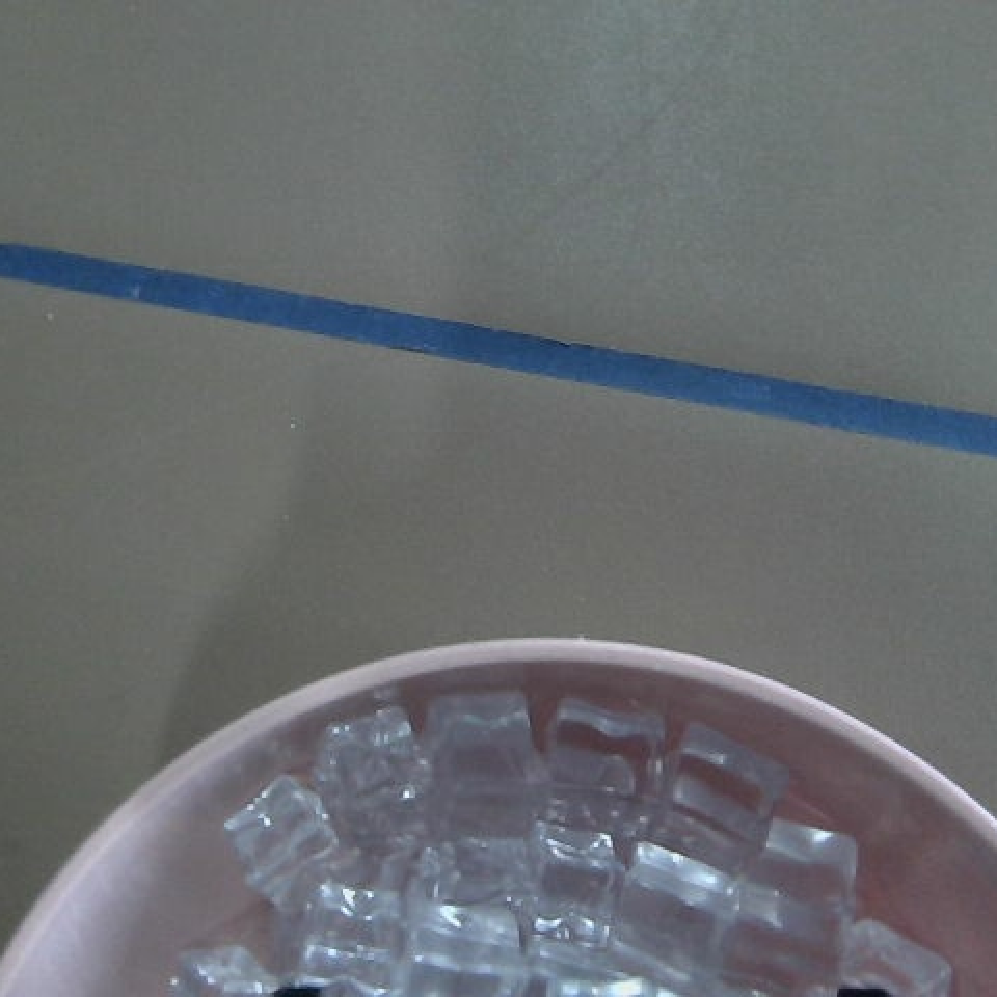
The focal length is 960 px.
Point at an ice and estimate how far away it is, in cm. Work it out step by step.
Location: (576, 867)
Edges: (533, 877), (615, 892)
Apparent size = √((615 − 533)² + (892 − 877)²) = 83 px
True size ≈ 1.7 cm
Distance from the camera = focal length × true size / apparent size = 960 × 1.7 / 83 = 19.7 cm
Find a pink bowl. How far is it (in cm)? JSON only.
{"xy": [150, 887], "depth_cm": 18.6}
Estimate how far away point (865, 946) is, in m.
0.199
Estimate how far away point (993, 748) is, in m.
0.243
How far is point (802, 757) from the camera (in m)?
0.183
